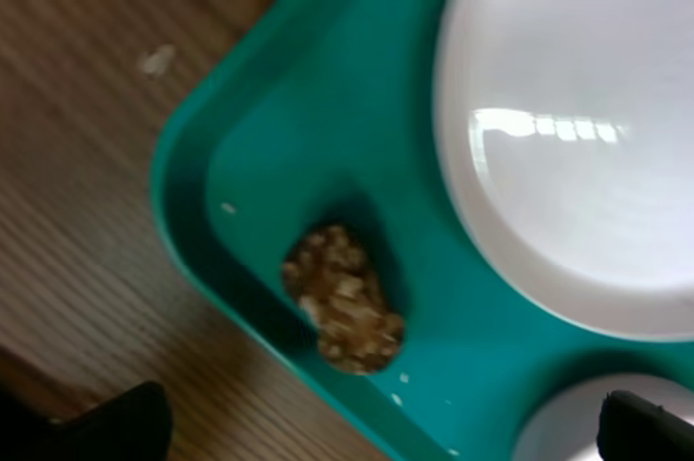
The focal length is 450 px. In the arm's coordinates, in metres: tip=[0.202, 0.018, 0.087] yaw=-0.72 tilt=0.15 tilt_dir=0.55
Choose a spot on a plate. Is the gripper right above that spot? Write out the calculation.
Plate: at (632, 111)
Where the gripper would land: (375, 277)
Error right in the image: about 0.096 m
Error up in the image: about 0.060 m
Image right, in the arm's axes = (cos(yaw), sin(yaw)) = (cos(-0.72), sin(-0.72)) = (0.752, -0.659)
Image up, in the arm's axes = (-sin(yaw), cos(yaw)) = (0.659, 0.752)
Move = error right * image right + error up * image up = 0.096 * (0.752, -0.659) + 0.060 * (0.659, 0.752) = (0.112, -0.018) m
Goal = tip + move = (0.202, 0.018) + (0.112, -0.018) = (0.314, 0.000) m
Length of the move = sqrt(0.112^2 + (-0.018)^2) = 0.113 m
Lined up (within 0.02 m)? 0.113 >= 0.02, so no
